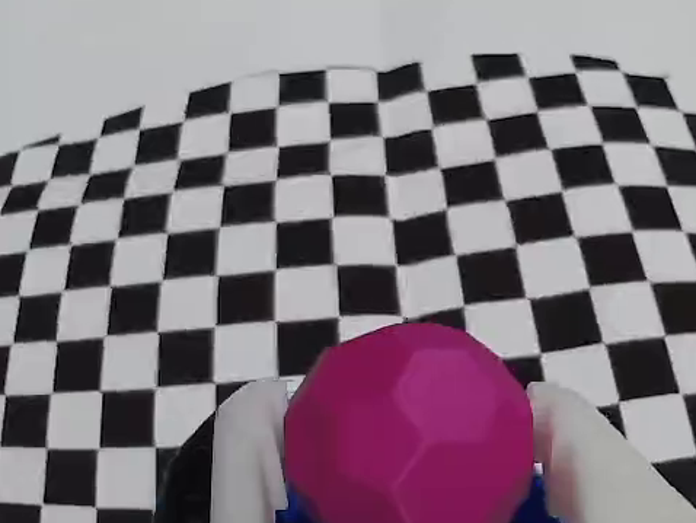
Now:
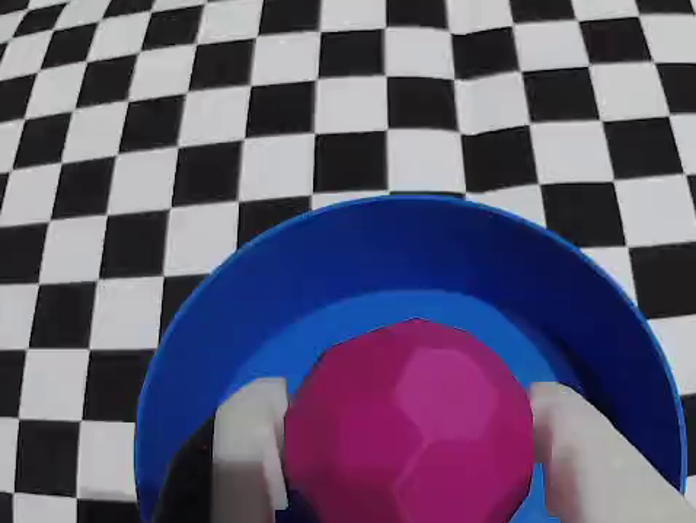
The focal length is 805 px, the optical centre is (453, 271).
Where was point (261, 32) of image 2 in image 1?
[223, 222]
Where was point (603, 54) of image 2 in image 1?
[528, 233]
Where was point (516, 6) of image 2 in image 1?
[449, 190]
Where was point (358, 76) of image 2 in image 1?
[310, 266]
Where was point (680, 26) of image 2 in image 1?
[600, 198]
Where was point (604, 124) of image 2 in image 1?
[528, 301]
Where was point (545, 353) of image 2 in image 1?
hidden
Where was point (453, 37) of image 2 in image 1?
[393, 223]
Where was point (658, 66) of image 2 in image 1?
[578, 240]
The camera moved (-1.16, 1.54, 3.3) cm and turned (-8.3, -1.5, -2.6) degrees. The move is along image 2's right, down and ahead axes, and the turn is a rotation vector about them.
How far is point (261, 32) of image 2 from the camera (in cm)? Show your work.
Same point in image 1: (223, 222)
Lens distortion: too large to triangulate
Depth: about 23.8 cm
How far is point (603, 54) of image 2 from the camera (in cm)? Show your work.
Same point in image 1: (528, 233)
Lens distortion: too large to triangulate
Depth: about 23.1 cm
